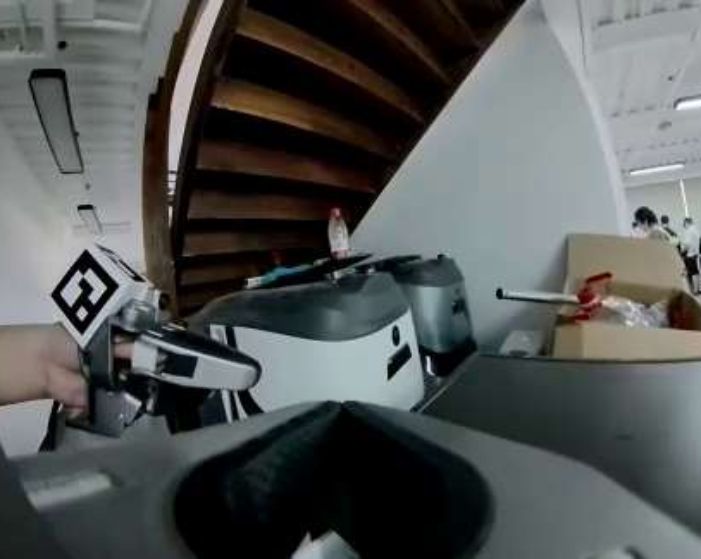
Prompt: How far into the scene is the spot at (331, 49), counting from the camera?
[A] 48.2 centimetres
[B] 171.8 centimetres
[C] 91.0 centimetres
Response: C

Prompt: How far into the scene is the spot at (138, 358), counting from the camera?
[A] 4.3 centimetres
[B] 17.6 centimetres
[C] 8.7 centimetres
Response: B

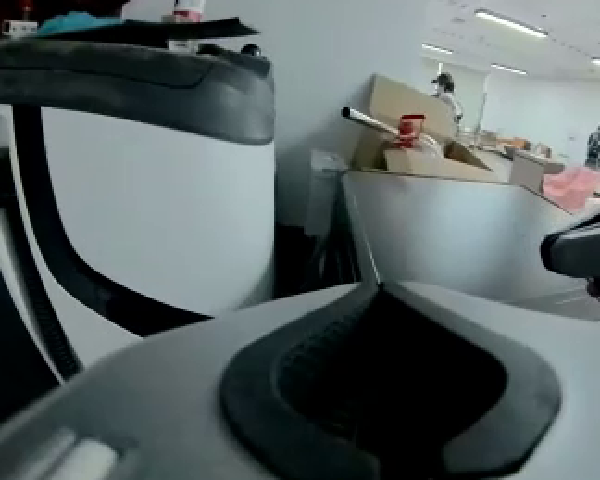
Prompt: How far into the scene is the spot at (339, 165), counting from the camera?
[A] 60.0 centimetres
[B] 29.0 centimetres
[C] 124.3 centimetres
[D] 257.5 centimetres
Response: C

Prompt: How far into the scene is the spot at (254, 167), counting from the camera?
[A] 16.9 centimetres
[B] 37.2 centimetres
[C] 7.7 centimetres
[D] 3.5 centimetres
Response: B

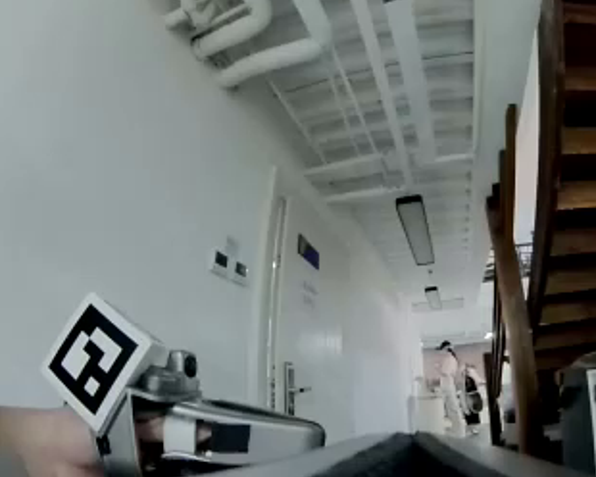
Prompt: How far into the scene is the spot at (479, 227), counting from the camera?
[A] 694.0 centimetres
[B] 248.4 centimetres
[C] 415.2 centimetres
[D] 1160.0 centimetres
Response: B

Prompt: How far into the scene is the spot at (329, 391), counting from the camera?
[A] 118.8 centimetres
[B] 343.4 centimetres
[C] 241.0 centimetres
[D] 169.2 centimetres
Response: D

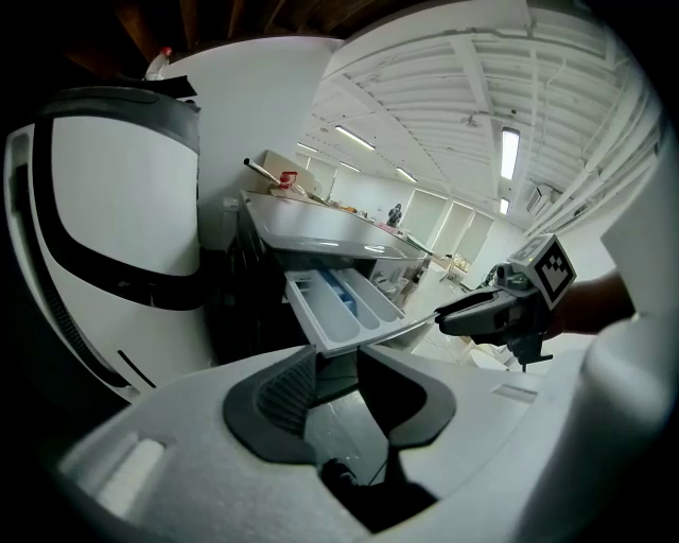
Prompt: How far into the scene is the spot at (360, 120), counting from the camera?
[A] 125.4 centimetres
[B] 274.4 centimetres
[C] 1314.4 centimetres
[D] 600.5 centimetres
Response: B

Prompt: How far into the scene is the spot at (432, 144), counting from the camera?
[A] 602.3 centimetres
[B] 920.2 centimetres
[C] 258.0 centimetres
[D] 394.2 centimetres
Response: C

